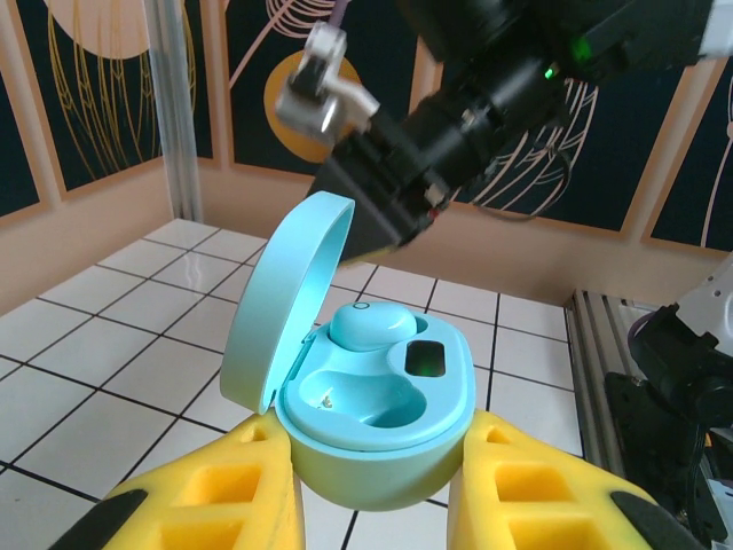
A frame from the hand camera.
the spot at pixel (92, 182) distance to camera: 67.3 cm
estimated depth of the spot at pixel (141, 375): 49.9 cm
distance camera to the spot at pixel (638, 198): 66.0 cm
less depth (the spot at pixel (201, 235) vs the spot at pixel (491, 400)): The spot at pixel (491, 400)
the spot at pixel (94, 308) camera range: 59.2 cm
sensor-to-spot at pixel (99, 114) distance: 65.9 cm
